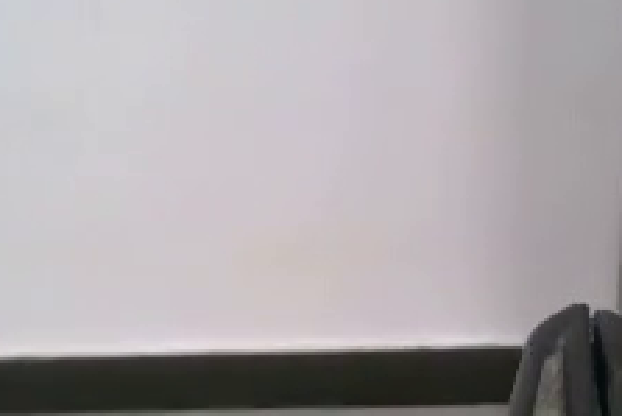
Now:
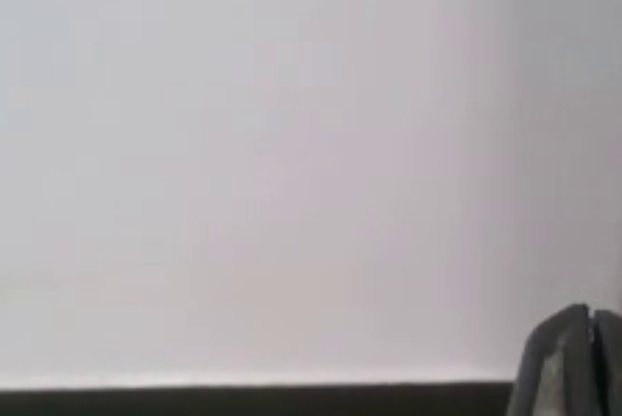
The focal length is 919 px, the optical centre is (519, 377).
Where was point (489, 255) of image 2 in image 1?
[492, 225]
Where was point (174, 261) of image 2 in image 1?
[194, 232]
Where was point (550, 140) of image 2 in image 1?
[549, 114]
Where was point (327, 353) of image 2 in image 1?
[339, 320]
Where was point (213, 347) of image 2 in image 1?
[231, 315]
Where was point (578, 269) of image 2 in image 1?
[576, 237]
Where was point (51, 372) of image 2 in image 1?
[78, 341]
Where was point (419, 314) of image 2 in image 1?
[426, 282]
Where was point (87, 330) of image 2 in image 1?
[112, 300]
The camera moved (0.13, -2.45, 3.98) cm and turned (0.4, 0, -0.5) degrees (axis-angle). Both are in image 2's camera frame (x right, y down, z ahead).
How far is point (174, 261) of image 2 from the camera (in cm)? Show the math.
Match in image 1: (194, 232)
Lens distortion: small
With the camera's turn undone = (194, 232) rotated by (-0.4, 0, 0.5) degrees = (196, 236)
Shift in y = 236 - 261 = -25 px
Pixels from centre = 236 - 377 = -141 px
Depth = (focal length * move down - pixels from centre * move ahead) / shift = (919 * (-2.45) - (-141) * 3.98) / (-25) = (-2251.55 - (-561.18)) / (-25) = -1690.37 / (-25) = 67.6 cm
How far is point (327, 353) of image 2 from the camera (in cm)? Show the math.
Match in image 1: (339, 320)
Lens distortion: small
With the camera's turn undone = (339, 320) rotated by (-0.4, 0, 0.5) degrees = (340, 325)
Shift in y = 325 - 353 = -28 px
Pixels from centre = 325 - 377 = -52 px
Depth = (focal length * move down - pixels from centre * move ahead) / shift = (919 * (-2.45) - (-52) * 3.98) / (-28) = (-2251.55 - (-206.96)) / (-28) = -2044.59 / (-28) = 73.0 cm
